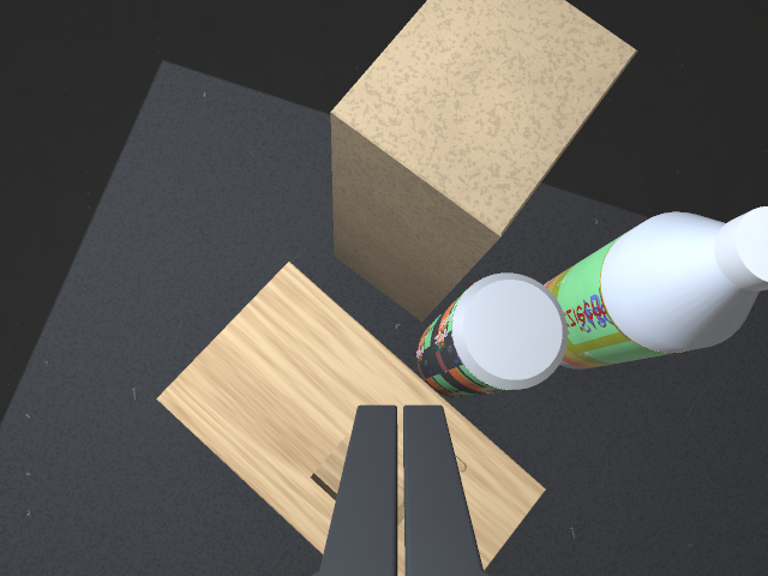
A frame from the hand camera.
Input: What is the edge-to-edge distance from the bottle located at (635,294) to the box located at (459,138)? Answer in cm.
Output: 5.1 cm
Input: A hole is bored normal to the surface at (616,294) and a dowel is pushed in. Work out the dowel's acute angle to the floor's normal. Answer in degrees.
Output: 89°
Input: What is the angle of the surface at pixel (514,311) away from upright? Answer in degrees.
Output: 90°
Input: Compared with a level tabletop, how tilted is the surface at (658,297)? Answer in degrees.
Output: 63°
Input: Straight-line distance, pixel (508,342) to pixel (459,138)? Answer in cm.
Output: 9.7 cm
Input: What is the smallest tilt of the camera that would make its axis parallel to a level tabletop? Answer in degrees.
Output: 77°
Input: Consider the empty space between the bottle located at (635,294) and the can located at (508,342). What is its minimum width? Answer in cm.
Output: 2.8 cm
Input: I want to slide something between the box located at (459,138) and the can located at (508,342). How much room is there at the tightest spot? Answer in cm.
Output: 0.5 cm
